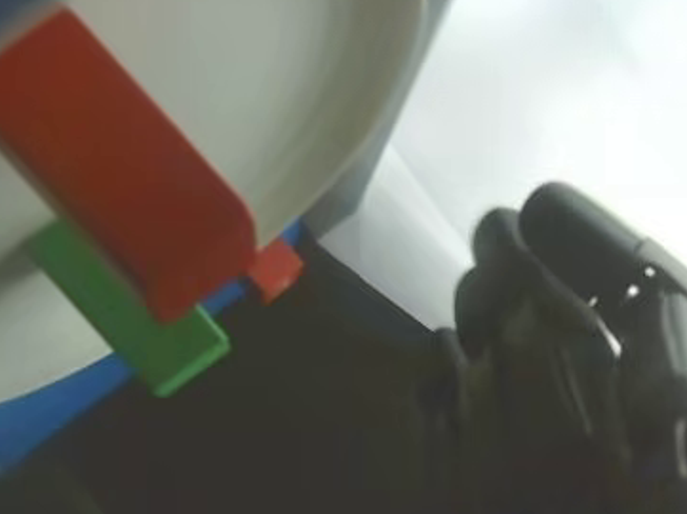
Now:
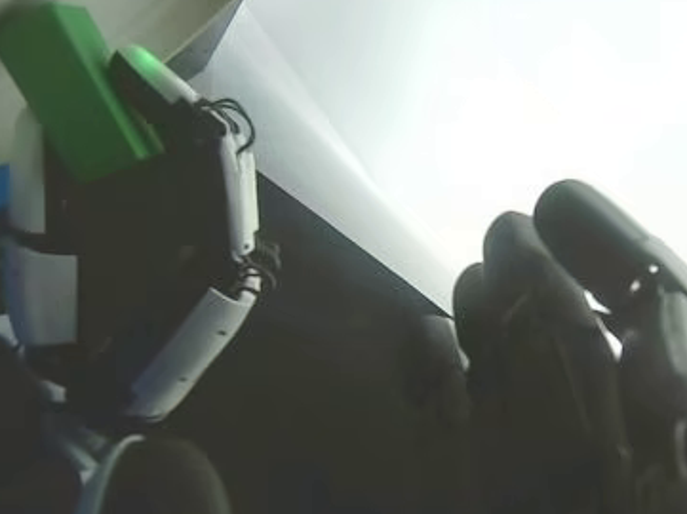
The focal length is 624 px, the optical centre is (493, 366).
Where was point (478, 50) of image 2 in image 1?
[647, 187]
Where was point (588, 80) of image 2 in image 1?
out of view
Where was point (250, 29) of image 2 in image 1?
[399, 171]
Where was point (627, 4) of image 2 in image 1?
out of view
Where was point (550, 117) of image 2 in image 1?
out of view
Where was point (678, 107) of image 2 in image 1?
out of view
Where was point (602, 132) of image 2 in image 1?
out of view
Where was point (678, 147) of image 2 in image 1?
out of view
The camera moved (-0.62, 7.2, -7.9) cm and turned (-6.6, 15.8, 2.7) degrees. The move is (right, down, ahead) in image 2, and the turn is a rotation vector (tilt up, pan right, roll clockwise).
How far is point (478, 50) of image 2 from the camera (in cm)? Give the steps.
Same point in image 1: (647, 187)
Lens distortion: small
With the camera's turn undone = (647, 187) rotated by (6.6, -15.8, -2.7) degrees = (464, 109)
Shift in y = 109 - 50 = 59 px
Pixels from centre = 109 - 366 = -257 px
Depth = (focal length * move down - pixels from centre * move ahead) / shift = (624 * 7.2 - (-257) * (-7.9)) / 59 = (4492.8 - 2030.3) / 59 = 2462.5 / 59 = 41.7 cm
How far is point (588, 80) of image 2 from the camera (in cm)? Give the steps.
Same point in image 1: out of view, so can't triangulate
Estimated depth ≈ 41.3 cm
